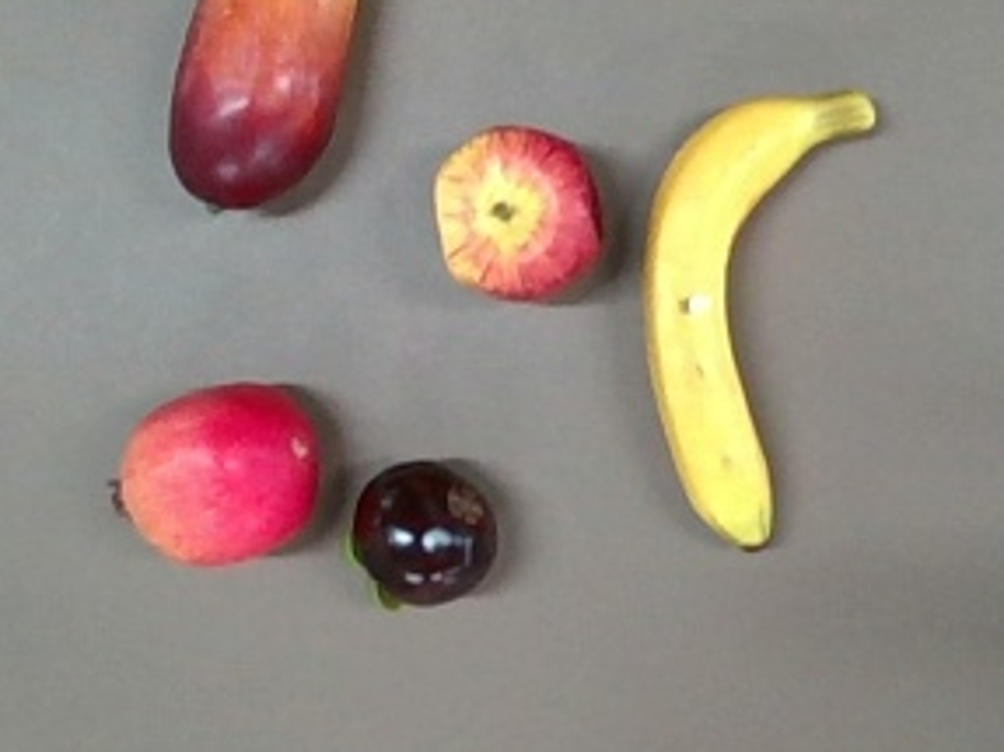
<question>With y growing downward, would a filter keeping objects whose y is smaller than the y of the dark purple round fruit seen at [421, 536] keep the banana seen at [746, 145]?
(A) no (B) yes</question>
<answer>(B)</answer>
<question>Drawing a vertical line through the small red apple seen at [515, 190], how many of the banana seen at [746, 145] and the small red apple seen at [515, 190] lie strictly to its left in the picture: one or none?
(A) one (B) none</question>
<answer>(B)</answer>
<question>If the banana seen at [746, 145] were slid straight up to the top edge of the photo, would it still be in the left half?
(A) no (B) yes</question>
<answer>(A)</answer>
